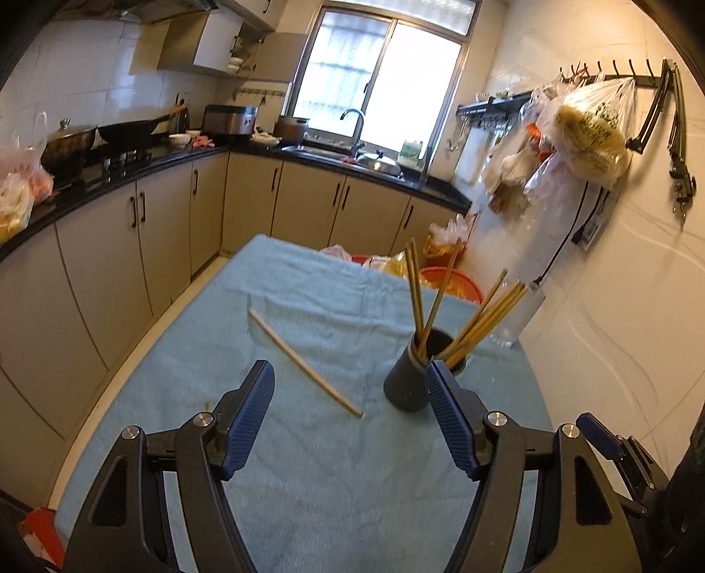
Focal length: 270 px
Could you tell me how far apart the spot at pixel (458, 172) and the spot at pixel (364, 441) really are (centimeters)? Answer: 173.9 cm
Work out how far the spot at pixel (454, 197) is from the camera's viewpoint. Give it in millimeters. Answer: 1514 mm
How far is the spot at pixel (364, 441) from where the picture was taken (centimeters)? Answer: 30.3 cm
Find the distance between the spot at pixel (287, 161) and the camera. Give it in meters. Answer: 1.355 m
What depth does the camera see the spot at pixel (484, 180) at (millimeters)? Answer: 1049 mm
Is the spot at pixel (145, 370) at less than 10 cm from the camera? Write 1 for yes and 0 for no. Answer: 0
